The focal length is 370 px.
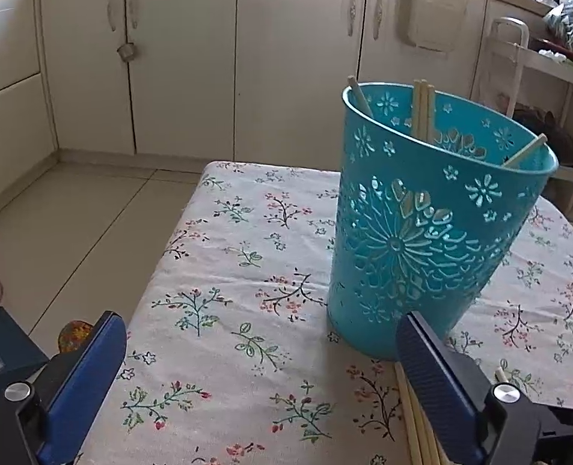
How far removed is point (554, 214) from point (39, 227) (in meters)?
1.296

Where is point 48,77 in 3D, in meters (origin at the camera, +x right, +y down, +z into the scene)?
(-0.884, -0.575, 1.085)

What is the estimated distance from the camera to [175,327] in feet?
0.818

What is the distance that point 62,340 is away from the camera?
1.850 feet

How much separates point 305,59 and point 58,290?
37.44 inches

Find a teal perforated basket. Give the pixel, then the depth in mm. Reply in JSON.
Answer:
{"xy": [428, 221], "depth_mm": 171}

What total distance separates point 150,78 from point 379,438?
3.936ft

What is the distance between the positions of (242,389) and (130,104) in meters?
1.189

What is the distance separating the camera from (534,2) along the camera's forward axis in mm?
786

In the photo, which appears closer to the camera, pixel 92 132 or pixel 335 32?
pixel 335 32

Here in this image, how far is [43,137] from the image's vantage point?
1.168m

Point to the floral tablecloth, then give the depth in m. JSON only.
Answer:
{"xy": [237, 365], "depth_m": 0.233}

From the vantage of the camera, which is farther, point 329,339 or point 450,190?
point 329,339

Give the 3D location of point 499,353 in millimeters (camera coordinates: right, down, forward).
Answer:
(172, 98, 252)

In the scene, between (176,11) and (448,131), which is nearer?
(448,131)

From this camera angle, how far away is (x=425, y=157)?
0.153m

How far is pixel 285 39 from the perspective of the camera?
98.9 cm

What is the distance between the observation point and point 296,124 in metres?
1.149

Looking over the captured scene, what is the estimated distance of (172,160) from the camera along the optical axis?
1266 mm
